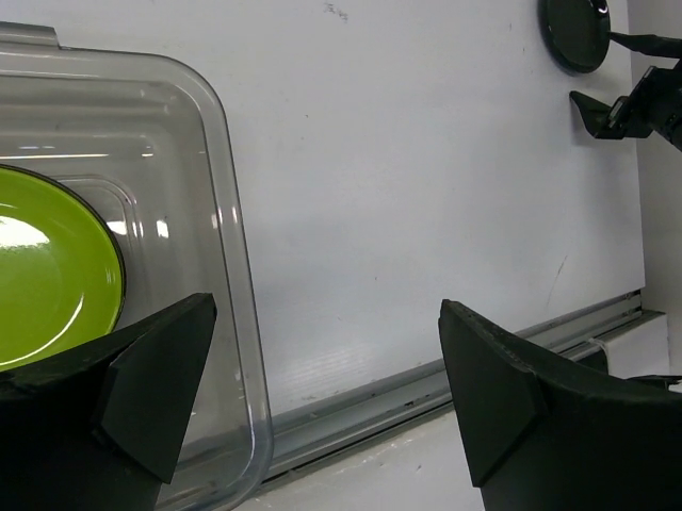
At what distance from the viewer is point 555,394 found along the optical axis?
6.9cm

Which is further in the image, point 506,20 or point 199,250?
point 506,20

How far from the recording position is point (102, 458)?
3.28 inches

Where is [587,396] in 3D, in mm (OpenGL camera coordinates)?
(37, -21, -63)

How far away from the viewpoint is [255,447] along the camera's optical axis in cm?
29.8

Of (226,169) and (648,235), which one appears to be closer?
(226,169)

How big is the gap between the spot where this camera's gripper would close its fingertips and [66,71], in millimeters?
218

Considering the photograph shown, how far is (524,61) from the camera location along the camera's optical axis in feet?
1.82

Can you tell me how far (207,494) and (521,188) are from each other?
0.50 metres

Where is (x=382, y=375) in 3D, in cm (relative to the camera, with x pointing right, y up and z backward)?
(4.4, -12.6, -45.4)

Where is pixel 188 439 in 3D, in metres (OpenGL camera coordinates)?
(-0.131, -0.154, -0.356)

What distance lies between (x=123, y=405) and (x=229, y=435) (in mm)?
315

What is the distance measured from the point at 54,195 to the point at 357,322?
0.28 meters

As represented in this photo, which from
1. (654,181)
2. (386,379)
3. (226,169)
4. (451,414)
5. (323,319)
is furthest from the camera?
(654,181)

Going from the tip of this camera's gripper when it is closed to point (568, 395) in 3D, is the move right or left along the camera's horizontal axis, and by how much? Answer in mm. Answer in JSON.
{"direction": "right", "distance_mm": 42}

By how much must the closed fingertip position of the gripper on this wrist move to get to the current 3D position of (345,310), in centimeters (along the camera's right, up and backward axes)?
(1.1, -3.5, -28.0)

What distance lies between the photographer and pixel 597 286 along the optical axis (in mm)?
646

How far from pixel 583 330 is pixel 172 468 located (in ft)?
2.20

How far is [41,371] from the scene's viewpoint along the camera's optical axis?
3.12 inches

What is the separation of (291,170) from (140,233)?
14.5cm

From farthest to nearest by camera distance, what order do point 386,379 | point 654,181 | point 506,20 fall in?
point 654,181, point 506,20, point 386,379

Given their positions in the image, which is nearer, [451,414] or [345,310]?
[345,310]

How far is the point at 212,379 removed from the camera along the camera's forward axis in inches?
14.42

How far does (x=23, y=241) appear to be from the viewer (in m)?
0.27

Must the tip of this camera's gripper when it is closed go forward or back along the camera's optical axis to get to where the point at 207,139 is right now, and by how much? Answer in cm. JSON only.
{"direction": "forward", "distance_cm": 13.0}

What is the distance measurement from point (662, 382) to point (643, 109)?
33.2 cm

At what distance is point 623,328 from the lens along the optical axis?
0.69 m
